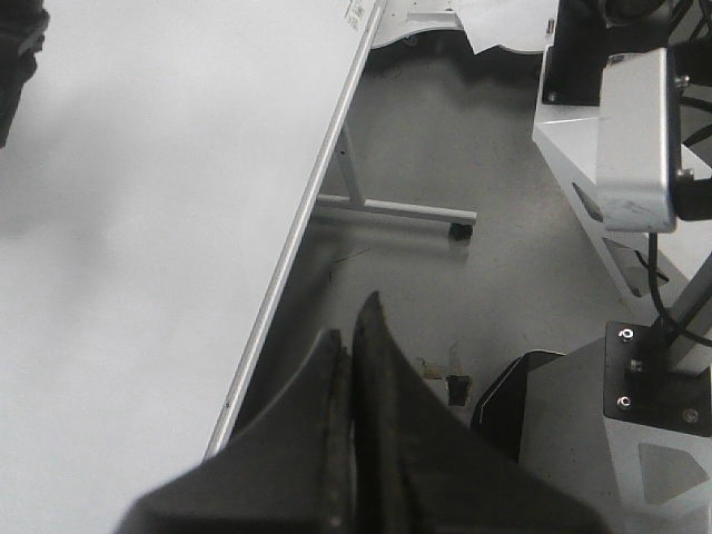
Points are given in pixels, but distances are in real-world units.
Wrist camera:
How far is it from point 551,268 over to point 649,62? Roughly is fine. Best guess: 119cm.
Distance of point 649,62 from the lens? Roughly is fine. Roughly 22cm.
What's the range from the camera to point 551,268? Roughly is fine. Maybe 135cm.
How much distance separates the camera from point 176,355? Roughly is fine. It's roughly 47cm from the lens.
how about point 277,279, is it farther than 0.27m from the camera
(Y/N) Y.
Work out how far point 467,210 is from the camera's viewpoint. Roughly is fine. Close to 148cm.
